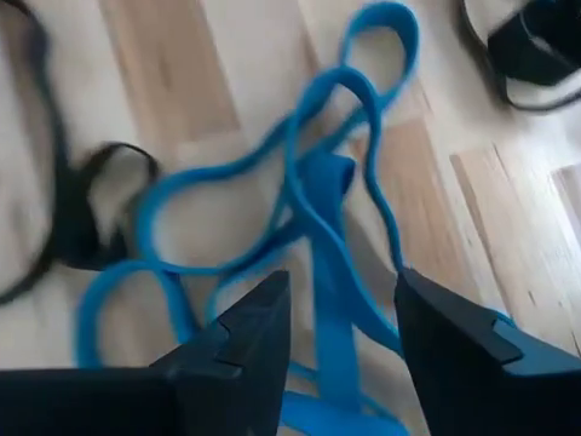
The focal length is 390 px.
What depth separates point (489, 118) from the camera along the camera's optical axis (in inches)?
7.25

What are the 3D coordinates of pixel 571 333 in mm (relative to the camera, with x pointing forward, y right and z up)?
(171, 128, -53)

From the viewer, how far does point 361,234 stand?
6.79 inches

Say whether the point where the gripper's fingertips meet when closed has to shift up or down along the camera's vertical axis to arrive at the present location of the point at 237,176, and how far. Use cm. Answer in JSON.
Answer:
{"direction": "up", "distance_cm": 3.7}

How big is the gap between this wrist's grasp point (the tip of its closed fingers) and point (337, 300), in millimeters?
44

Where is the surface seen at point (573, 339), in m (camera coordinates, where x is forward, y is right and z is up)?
(0.171, 0.128, -0.055)

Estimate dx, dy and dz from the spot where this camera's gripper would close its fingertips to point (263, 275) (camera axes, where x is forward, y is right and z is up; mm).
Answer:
(58, -27, -6)

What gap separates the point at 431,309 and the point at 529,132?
15.0cm

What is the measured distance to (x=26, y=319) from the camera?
0.523 ft

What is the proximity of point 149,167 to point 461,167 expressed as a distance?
14.0 centimetres

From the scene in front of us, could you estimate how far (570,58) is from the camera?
0.550 feet

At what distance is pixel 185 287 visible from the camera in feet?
0.534

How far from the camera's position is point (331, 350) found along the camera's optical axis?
5.85 inches

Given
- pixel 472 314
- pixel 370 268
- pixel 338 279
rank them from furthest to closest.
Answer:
pixel 370 268 > pixel 338 279 > pixel 472 314

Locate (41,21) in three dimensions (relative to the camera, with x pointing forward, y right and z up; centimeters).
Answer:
(17.8, -11.0, 8.7)

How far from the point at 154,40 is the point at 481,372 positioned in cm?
18.3

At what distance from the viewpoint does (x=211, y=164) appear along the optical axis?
0.173 metres

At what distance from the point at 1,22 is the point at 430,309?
210mm

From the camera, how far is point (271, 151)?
0.175 meters

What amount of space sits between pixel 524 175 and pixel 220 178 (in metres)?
0.142

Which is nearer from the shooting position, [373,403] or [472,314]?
[472,314]

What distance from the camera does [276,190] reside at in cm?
17.2

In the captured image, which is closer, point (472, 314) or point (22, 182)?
point (472, 314)

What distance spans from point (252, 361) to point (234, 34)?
163mm

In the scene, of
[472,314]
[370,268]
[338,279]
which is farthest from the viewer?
[370,268]

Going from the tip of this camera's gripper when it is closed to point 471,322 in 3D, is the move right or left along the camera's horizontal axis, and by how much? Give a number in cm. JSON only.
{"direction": "right", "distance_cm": 1.7}
